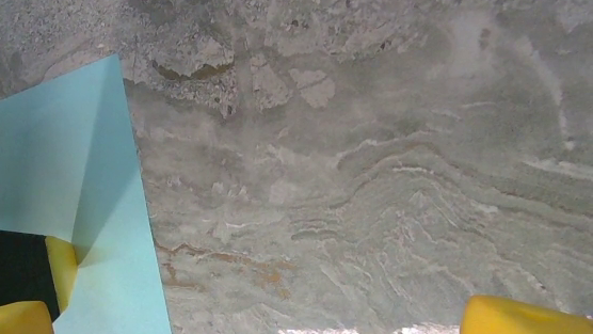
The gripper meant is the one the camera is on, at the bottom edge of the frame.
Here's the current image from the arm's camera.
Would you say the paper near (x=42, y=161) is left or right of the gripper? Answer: Left.
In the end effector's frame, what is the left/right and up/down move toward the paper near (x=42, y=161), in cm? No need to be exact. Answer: Left by 11 centimetres / down by 2 centimetres.
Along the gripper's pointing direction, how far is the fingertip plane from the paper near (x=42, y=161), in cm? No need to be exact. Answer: 13 centimetres.
